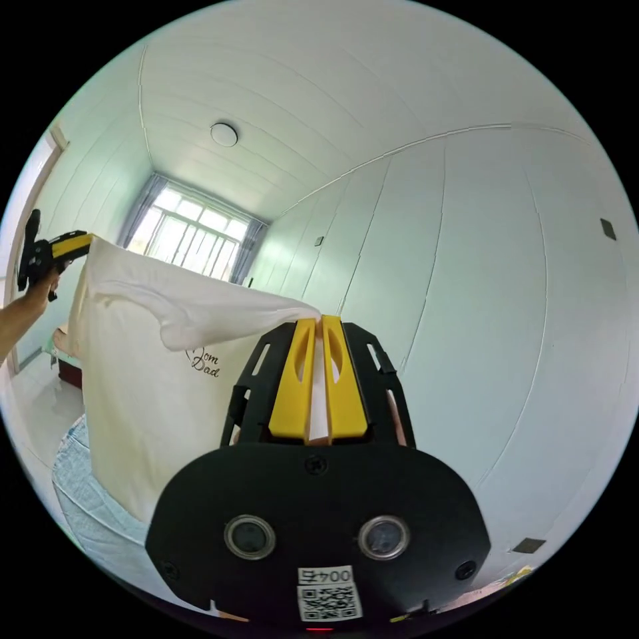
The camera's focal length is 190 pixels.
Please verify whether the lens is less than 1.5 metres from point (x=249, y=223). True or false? false
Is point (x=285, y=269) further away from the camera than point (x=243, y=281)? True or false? false
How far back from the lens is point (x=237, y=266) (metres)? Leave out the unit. 3.9
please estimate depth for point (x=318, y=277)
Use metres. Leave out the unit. 1.9
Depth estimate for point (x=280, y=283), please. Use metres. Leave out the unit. 2.6
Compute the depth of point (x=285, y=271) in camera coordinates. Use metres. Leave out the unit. 2.6
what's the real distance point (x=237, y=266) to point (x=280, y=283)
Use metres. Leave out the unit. 2.0
